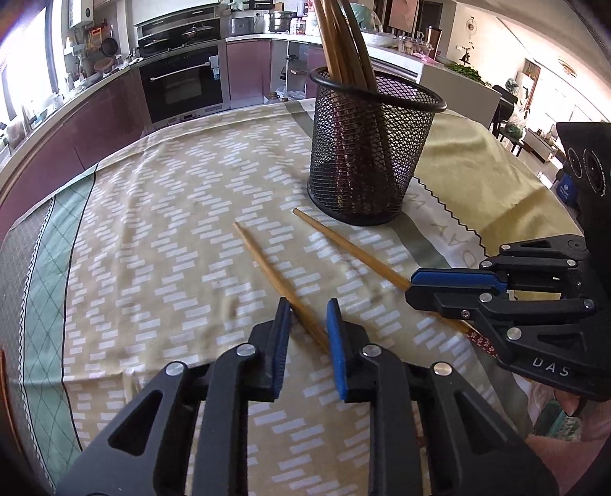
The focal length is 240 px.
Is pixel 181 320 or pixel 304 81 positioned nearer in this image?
pixel 181 320

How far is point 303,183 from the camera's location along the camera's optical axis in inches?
7.77

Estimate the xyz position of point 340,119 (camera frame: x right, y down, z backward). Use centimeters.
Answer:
(1.9, -7.4, -12.0)

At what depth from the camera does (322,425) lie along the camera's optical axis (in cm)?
9.3

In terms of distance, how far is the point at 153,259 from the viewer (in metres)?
0.143

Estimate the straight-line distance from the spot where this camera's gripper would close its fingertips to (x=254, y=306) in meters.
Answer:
0.030

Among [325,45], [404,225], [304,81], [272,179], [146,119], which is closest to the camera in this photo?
[325,45]

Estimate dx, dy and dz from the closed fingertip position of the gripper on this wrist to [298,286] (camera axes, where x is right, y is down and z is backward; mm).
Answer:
(-5, -11, -10)

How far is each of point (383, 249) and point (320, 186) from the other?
0.214ft

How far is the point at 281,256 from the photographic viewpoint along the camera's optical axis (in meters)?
0.152

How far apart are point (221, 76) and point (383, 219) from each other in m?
2.387

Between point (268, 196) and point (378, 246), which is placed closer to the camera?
point (378, 246)

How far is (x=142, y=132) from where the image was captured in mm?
1679

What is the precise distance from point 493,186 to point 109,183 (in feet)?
1.559

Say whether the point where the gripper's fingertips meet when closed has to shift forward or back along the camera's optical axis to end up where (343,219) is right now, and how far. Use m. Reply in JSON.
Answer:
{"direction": "forward", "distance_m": 0.042}

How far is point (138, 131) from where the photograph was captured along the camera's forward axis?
158.4 cm

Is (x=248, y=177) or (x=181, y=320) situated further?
(x=248, y=177)

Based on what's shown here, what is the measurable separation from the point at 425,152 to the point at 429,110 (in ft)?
0.589

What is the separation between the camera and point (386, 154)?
129 millimetres

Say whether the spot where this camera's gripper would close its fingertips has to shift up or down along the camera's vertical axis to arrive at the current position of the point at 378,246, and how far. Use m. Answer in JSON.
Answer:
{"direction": "up", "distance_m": 0.035}

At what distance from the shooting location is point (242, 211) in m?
0.174

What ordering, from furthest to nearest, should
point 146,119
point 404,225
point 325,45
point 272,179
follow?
point 146,119 > point 272,179 > point 404,225 > point 325,45

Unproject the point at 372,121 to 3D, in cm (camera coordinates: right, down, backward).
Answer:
(3.6, -6.9, -11.1)

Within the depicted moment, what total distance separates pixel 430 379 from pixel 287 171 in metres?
0.192

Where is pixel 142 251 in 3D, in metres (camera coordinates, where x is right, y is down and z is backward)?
(-0.124, 0.003, -0.146)

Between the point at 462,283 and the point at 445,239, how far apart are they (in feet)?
0.231

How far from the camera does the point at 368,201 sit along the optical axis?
0.520 ft
